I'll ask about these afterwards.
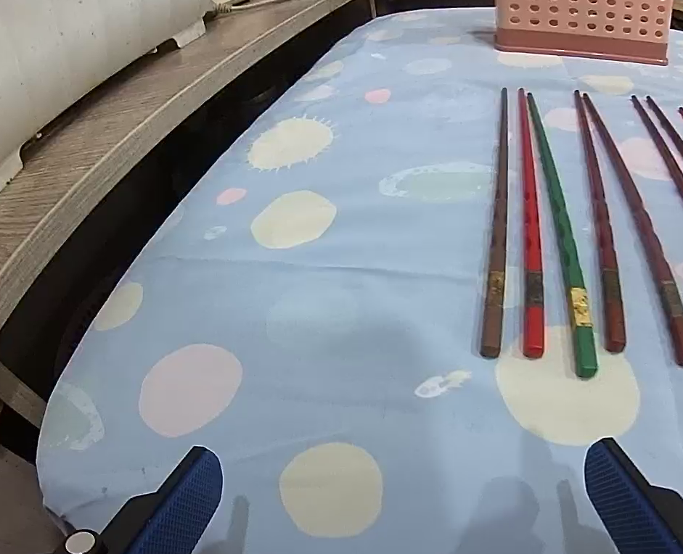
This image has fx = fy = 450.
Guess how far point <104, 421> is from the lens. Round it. 18 centimeters from the camera.
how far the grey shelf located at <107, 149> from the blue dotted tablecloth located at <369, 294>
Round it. They're about 18 centimeters apart.
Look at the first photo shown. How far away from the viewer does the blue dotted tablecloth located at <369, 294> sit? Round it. It's about 19 centimeters away.
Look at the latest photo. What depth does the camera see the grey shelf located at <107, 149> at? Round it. It's 23 centimeters away.
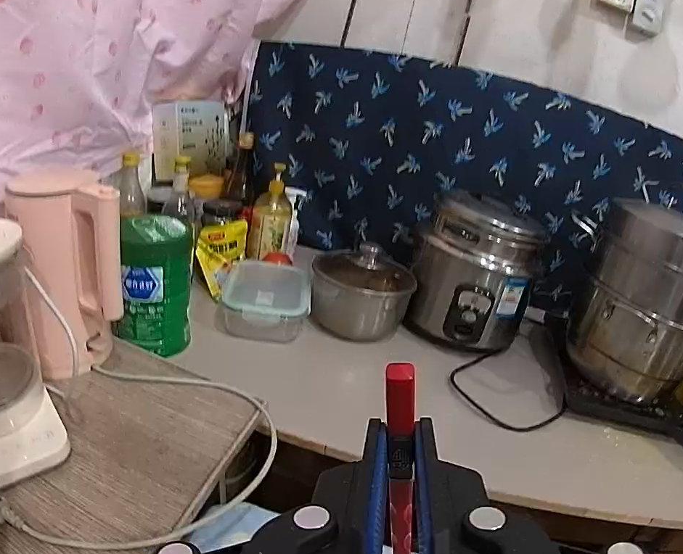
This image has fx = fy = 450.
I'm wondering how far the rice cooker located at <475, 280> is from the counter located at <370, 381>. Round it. 25 centimeters or so.
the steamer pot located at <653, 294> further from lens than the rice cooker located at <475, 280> no
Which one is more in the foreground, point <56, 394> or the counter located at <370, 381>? It looks like point <56, 394> is nearer.
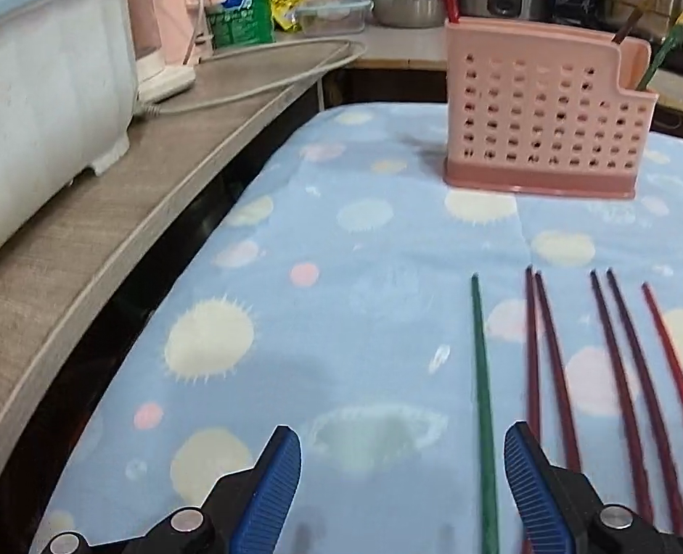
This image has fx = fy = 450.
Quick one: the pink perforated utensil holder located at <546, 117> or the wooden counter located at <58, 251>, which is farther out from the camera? The pink perforated utensil holder sits farther back.
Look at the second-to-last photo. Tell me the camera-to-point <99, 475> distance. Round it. It's roughly 38 centimeters from the lens.
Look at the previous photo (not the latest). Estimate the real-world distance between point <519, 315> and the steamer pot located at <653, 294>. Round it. It comes to 27 centimeters.
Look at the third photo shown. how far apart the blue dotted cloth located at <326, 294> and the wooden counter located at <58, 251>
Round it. It comes to 20 centimeters.
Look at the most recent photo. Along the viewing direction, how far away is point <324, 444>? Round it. Roughly 22 centimeters from the viewpoint.
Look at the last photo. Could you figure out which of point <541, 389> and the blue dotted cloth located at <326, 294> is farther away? The blue dotted cloth located at <326, 294> is the farther one.
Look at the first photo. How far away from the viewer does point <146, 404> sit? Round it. Maybe 18 centimeters.
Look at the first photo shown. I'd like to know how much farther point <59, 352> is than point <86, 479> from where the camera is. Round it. That's about 33 centimeters.
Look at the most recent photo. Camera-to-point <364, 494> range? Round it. Somewhere near 19 centimeters.
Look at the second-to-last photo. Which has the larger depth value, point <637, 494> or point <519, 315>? Farther: point <519, 315>
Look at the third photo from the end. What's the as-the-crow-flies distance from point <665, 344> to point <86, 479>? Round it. approx 25 centimeters
